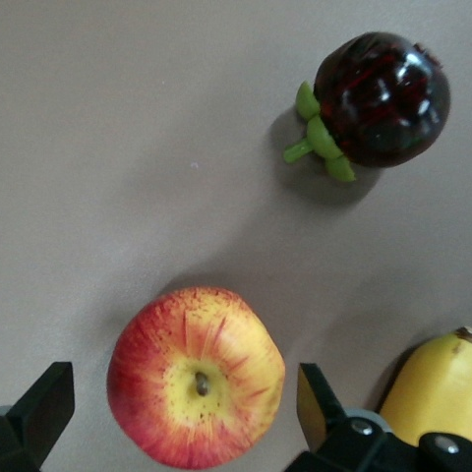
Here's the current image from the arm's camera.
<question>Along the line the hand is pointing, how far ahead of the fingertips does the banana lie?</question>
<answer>1.2 centimetres</answer>
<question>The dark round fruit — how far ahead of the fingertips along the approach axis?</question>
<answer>0.7 centimetres</answer>
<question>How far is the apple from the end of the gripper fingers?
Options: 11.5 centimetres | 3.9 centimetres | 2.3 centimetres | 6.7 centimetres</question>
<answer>2.3 centimetres</answer>
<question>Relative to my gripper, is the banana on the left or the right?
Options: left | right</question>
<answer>right</answer>
